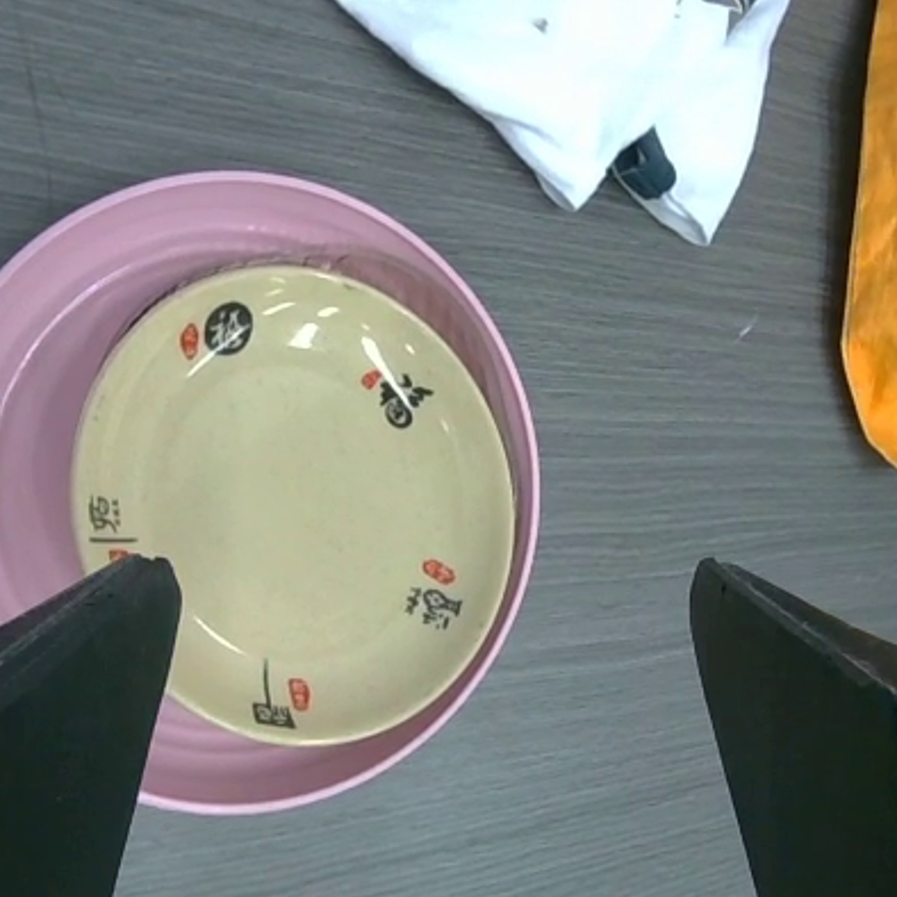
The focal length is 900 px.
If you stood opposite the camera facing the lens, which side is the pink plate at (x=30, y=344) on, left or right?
right
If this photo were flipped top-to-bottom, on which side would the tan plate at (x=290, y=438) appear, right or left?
left
